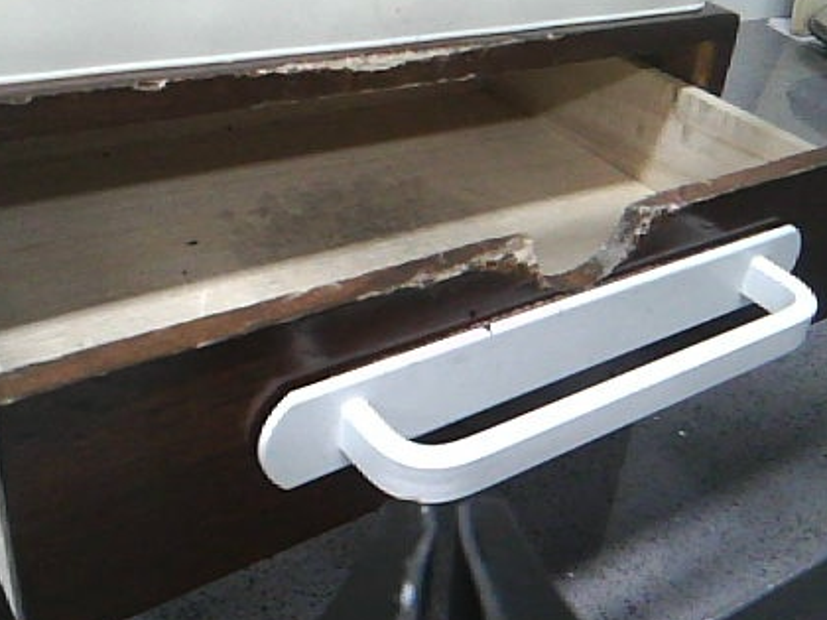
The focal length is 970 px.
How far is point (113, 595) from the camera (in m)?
0.231
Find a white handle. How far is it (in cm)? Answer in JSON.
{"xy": [327, 426], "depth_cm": 23.4}
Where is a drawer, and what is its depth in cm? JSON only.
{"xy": [123, 288], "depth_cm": 33.2}
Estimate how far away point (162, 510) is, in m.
0.226
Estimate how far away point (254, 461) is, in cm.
23.6
